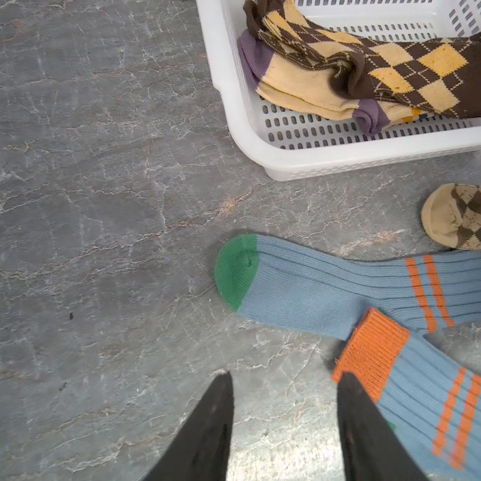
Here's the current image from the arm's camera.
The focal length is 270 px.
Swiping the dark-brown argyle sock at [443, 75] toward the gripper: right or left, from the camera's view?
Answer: Left
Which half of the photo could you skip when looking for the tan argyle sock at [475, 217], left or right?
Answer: Left
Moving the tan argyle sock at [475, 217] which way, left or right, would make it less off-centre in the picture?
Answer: Left
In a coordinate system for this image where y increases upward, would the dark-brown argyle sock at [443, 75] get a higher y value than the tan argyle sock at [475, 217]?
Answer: Yes
